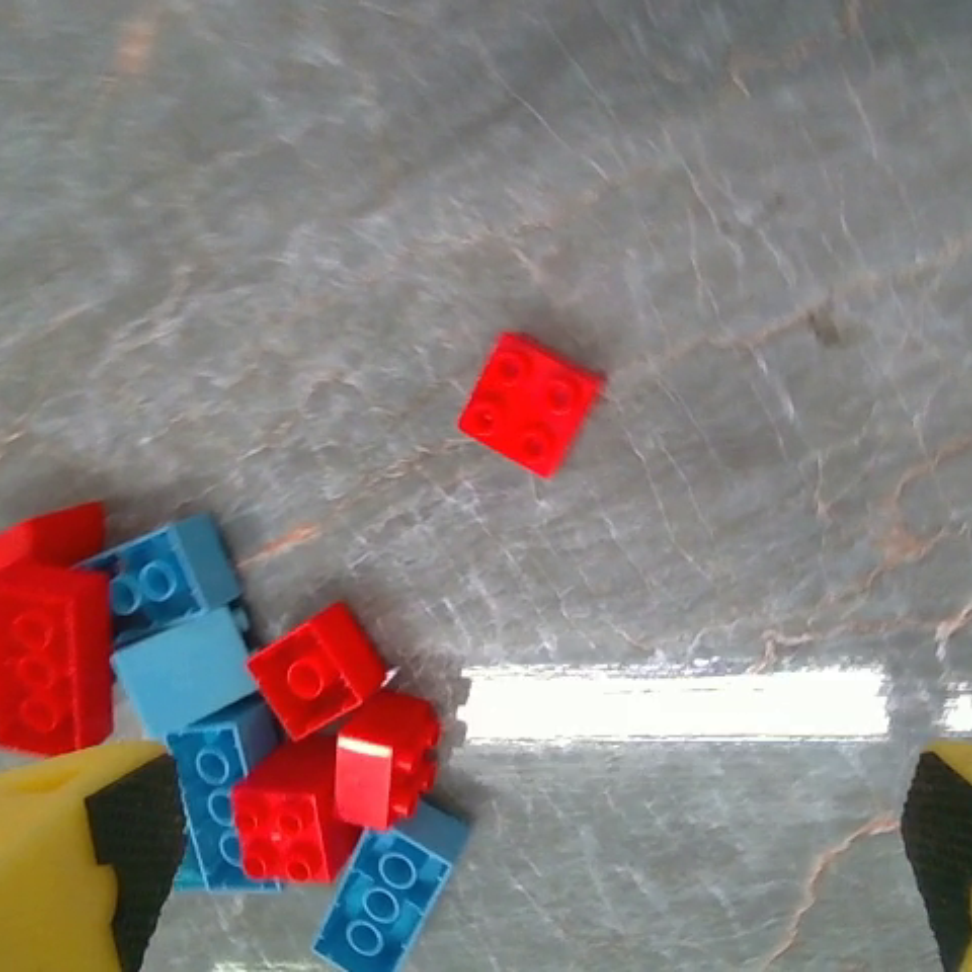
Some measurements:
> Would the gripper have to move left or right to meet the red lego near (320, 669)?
left
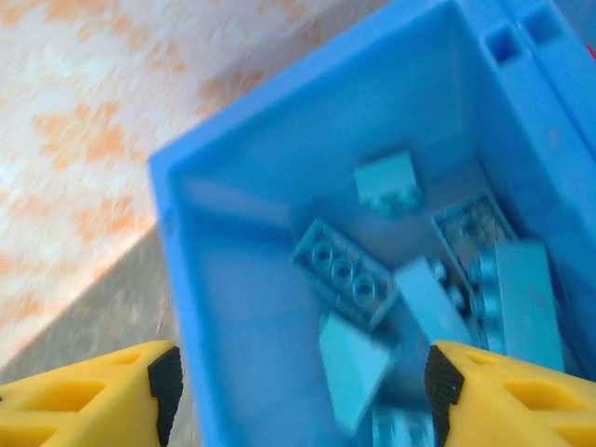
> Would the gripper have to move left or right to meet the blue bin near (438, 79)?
right
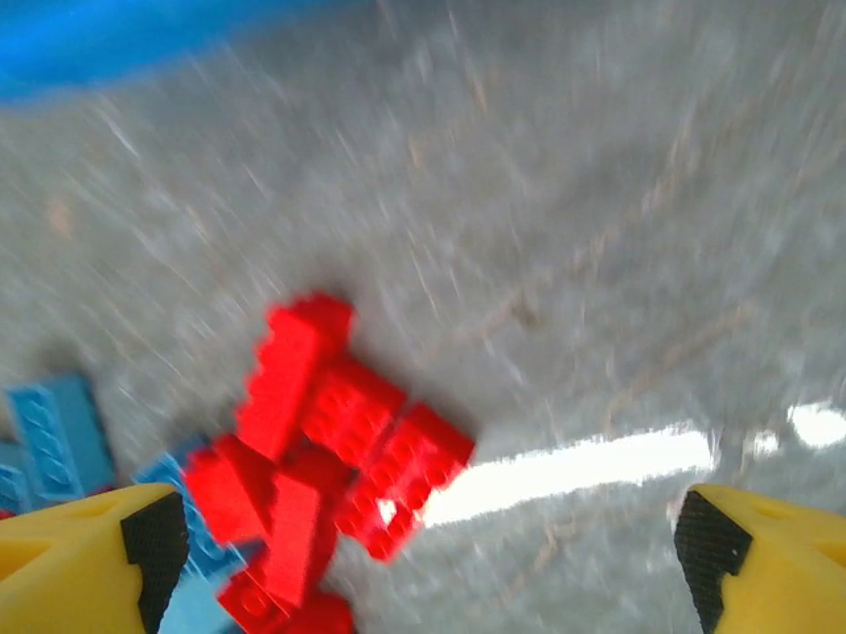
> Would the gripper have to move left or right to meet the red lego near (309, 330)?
left
